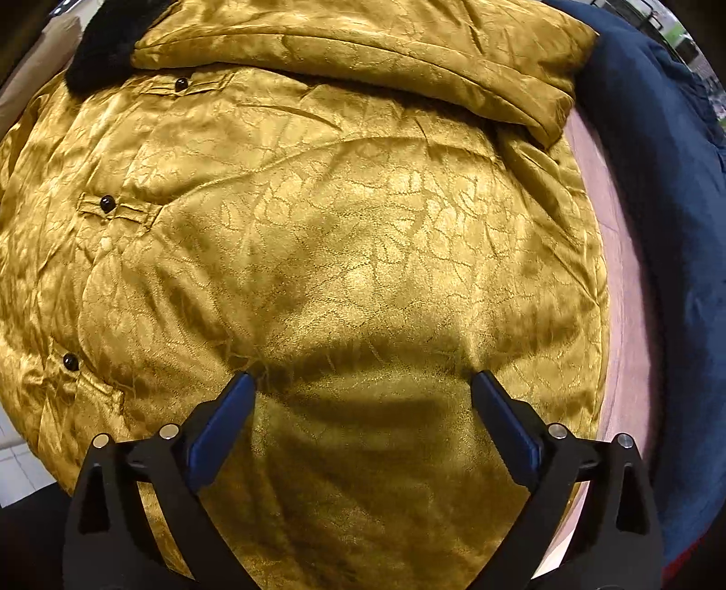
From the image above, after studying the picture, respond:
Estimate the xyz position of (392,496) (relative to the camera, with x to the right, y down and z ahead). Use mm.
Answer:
(13, 79, 85)

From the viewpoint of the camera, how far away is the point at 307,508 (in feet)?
0.27

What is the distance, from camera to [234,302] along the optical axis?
9.8 centimetres

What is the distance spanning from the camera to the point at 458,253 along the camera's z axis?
10.6cm

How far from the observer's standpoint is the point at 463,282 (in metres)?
0.10

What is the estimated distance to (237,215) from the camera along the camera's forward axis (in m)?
0.10

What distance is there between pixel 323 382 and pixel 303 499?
4.9 centimetres

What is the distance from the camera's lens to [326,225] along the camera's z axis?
0.10 metres

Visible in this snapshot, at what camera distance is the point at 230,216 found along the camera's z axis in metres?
0.10

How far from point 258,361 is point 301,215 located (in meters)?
0.06

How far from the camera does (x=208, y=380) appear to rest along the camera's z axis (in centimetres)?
9.0

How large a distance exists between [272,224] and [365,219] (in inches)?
1.42

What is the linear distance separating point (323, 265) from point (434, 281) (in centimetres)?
4.2

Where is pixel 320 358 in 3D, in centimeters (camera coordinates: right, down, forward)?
(-1.3, 2.4, 9.5)

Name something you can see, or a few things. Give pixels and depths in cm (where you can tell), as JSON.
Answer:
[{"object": "dark blue garment", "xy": [670, 227]}, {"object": "gold satin jacket", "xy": [317, 235], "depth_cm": 10.3}]
